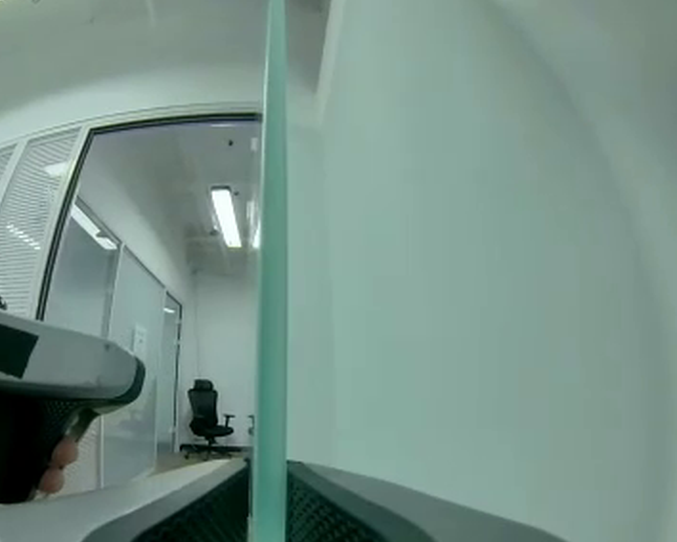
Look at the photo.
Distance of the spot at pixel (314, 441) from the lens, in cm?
~67.8 cm
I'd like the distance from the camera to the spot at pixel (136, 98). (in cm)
~105.8 cm
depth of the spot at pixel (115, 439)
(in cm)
~139.6 cm
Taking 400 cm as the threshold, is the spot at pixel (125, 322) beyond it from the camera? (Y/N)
N
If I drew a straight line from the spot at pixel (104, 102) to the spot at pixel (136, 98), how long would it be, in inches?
~7.2 in
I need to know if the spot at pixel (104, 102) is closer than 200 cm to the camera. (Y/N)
Y
